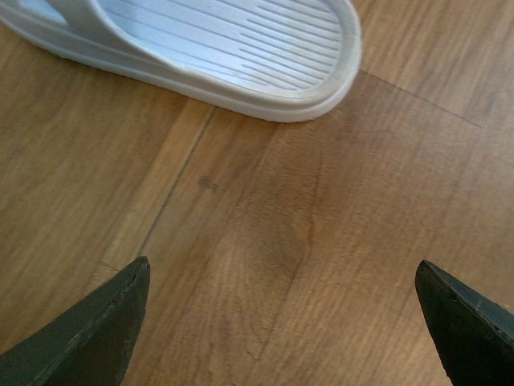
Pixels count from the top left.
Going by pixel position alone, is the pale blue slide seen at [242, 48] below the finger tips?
no

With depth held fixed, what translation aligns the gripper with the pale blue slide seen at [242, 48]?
left by 0.017 metres, up by 0.051 metres

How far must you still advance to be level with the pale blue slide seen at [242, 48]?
0.130 metres

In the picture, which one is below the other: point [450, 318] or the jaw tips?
point [450, 318]

